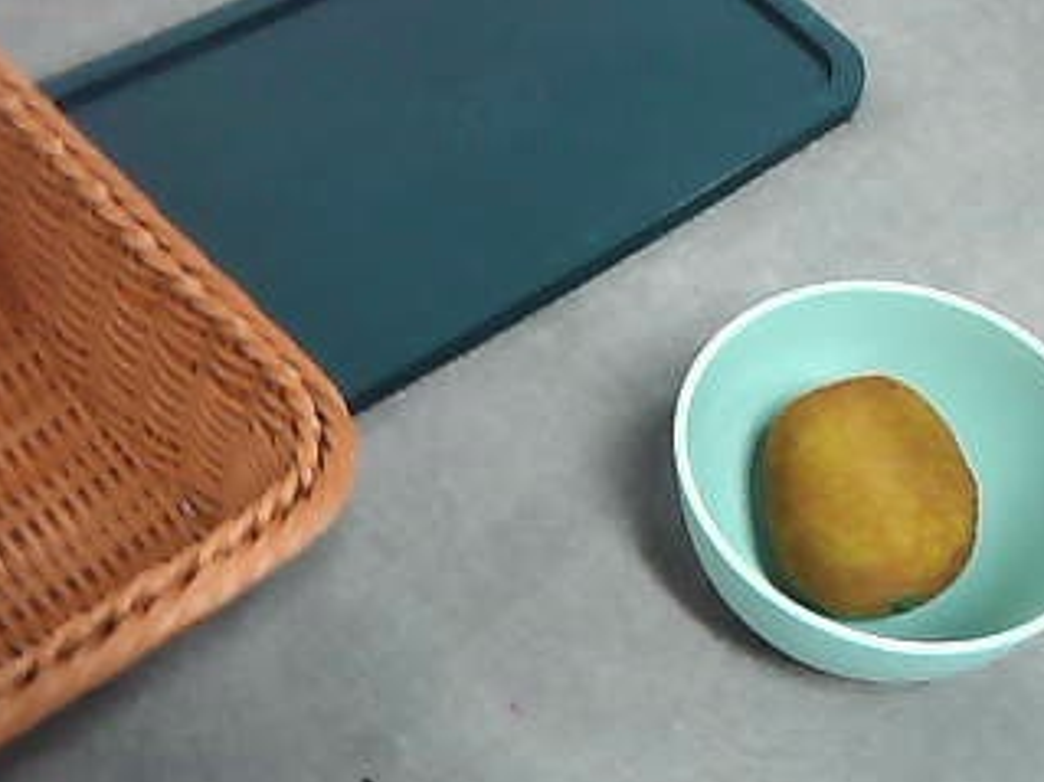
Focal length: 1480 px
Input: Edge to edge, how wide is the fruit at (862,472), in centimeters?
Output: Around 5.8 centimeters, I'd say.
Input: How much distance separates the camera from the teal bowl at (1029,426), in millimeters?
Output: Roughly 424 millimeters.
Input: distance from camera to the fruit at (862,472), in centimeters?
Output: The camera is 39.8 centimeters from the fruit at (862,472).
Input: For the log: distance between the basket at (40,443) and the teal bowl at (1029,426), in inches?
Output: I'd say 10.9 inches.
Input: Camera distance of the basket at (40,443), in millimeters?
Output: It's about 411 millimeters away.
